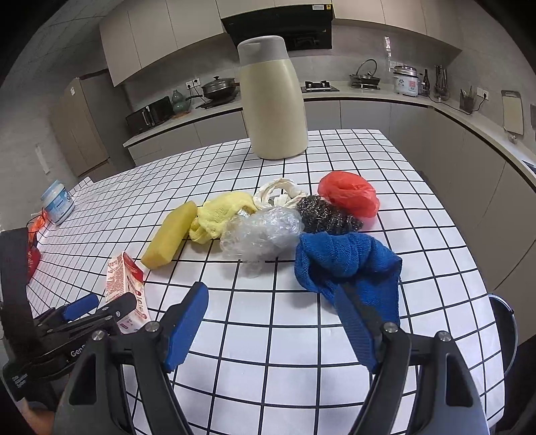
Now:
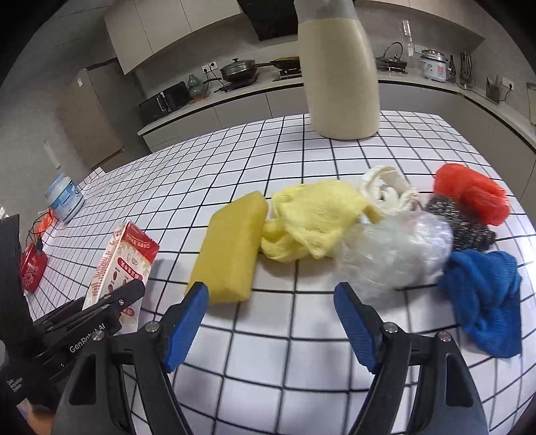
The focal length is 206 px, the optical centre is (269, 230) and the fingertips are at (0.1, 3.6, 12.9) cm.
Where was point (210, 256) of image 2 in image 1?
[155, 241]
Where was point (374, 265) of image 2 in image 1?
[238, 239]
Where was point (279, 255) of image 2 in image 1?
[197, 238]
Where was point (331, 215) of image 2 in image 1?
[223, 212]
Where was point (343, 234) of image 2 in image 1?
[227, 222]
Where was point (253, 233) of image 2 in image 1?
[181, 225]
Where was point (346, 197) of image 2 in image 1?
[234, 201]
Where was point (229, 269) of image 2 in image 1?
[159, 246]
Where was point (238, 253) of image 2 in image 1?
[166, 237]
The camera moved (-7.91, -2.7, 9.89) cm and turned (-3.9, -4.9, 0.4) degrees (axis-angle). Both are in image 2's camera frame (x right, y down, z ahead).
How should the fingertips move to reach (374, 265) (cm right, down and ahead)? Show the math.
Match in image 1: (238, 239)
Lens distortion: too large to triangulate
Estimated depth ≈ 11.0 cm
Right of the camera ≈ 6.2 cm
Down from the camera ≈ 2.1 cm
Offset = (right, down, depth) − fingertips = (6.2, 2.1, 11.0) − (0.1, 3.6, 12.9) = (6.1, -1.5, -1.9) cm
If I closed now, would that point be between the fingertips? no
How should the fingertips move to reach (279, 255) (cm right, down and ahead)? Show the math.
Match in image 1: (197, 238)
Lens distortion: too large to triangulate
Estimated depth ≈ 16.2 cm
Right of the camera = (x − centre x) × depth ÷ focal length = (279 − 269) × 16.2 ÷ 206 = 0.8 cm
Down from the camera = (y − centre y) × depth ÷ focal length = (255 − 230) × 16.2 ÷ 206 = 2.0 cm
Offset = (right, down, depth) − fingertips = (0.8, 2.0, 16.2) − (0.1, 3.6, 12.9) = (0.7, -1.6, 3.3) cm
If I closed now, would that point be between the fingertips? no
